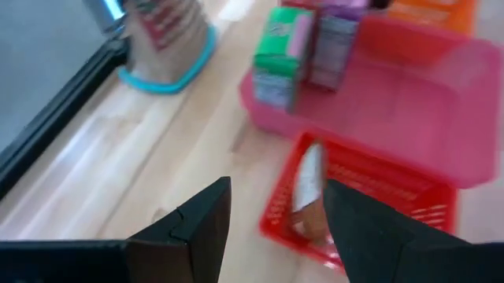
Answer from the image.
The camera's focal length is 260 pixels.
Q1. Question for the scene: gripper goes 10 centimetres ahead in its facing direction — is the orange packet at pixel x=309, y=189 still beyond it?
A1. no

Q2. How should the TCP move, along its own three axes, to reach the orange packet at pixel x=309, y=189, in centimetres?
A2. right: 3.3 centimetres / down: 4.7 centimetres / forward: 8.1 centimetres

